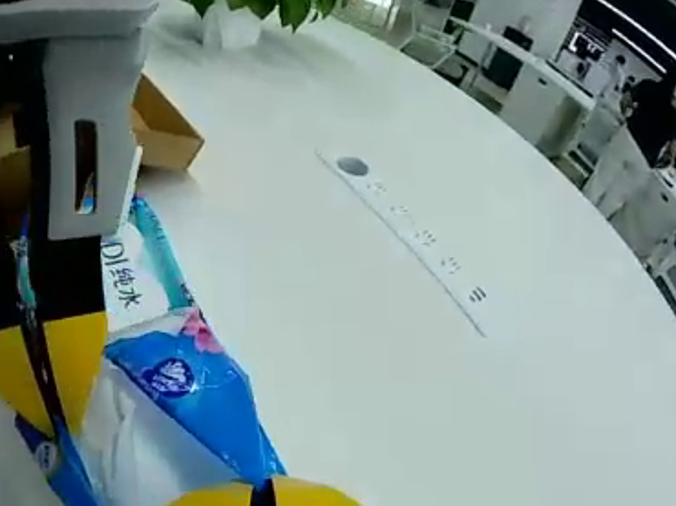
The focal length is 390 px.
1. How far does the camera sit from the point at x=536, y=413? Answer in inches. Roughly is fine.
Looks like 12 in.
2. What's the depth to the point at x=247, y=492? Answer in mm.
Close to 84 mm.
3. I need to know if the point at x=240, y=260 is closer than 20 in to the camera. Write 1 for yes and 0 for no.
1
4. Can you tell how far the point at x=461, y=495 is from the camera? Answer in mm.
Maybe 237 mm.
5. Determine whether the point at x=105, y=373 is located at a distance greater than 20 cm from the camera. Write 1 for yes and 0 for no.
0
